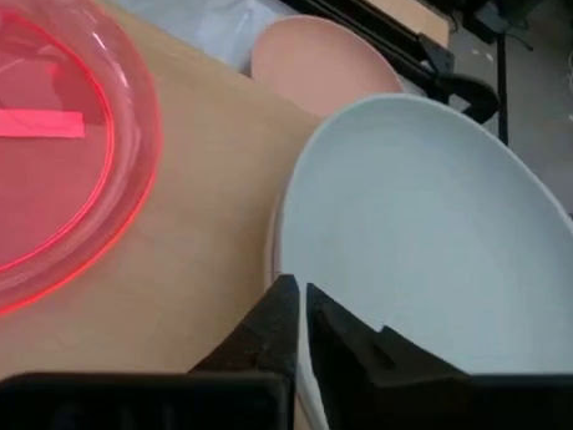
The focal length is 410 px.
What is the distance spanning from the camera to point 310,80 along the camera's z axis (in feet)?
1.422

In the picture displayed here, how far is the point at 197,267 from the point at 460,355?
12.4 cm

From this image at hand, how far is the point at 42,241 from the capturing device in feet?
0.421

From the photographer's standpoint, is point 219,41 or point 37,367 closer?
point 37,367

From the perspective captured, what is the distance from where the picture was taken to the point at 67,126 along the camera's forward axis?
0.481 feet

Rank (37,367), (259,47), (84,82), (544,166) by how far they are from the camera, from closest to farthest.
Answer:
(37,367) < (84,82) < (259,47) < (544,166)

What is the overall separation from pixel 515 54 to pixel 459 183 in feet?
9.177

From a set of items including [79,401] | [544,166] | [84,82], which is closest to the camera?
[79,401]

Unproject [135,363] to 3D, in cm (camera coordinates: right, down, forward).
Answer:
(-4.9, 4.8, 12.7)

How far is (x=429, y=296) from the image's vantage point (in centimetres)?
18.9

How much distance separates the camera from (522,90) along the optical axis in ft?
7.823

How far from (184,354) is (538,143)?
98.82 inches

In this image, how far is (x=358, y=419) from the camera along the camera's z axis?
0.065 m

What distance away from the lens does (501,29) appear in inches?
96.87

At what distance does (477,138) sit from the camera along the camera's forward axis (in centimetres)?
21.2

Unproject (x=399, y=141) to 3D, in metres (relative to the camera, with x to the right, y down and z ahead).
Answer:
(0.053, -0.035, 0.197)

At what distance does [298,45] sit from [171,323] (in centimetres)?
37.6

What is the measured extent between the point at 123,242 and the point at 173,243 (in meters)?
0.018

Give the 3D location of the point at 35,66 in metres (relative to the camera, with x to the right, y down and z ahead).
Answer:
(-0.098, -0.058, 0.150)

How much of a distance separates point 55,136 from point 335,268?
119 millimetres

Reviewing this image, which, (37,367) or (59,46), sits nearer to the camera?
(37,367)

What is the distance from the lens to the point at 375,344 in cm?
6.9

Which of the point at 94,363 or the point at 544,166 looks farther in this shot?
the point at 544,166
